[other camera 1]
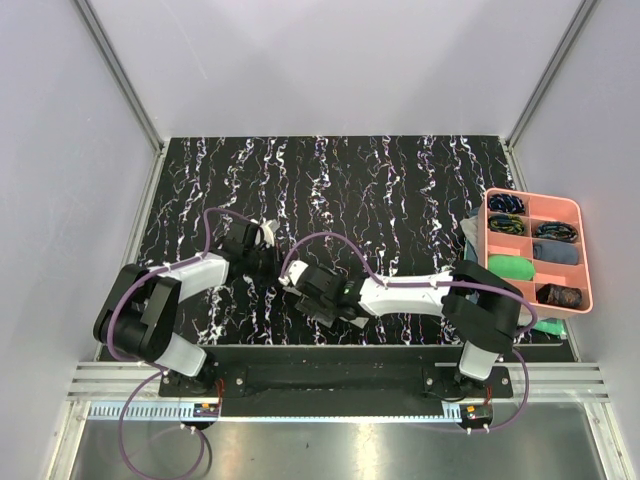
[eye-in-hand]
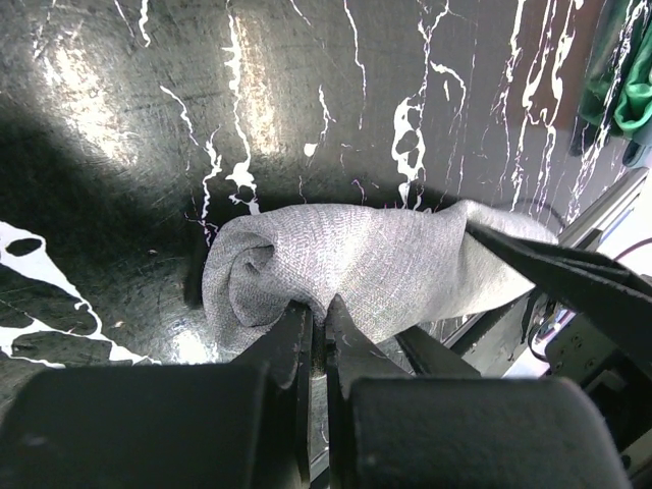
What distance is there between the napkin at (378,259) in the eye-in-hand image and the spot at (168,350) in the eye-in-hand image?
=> 8.7 centimetres.
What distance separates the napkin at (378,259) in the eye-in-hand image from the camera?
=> 15.9 centimetres.
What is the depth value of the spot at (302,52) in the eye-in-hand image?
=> 13.7 centimetres.
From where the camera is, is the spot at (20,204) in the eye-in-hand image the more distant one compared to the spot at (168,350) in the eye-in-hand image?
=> Nope.
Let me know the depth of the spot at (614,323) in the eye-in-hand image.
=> 14.7 centimetres.
